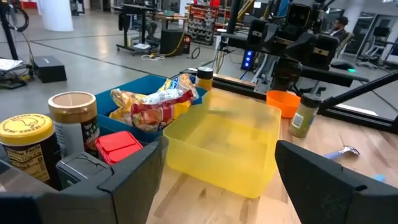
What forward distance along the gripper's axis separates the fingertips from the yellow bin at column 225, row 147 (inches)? 11.1
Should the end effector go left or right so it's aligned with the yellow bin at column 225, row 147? right
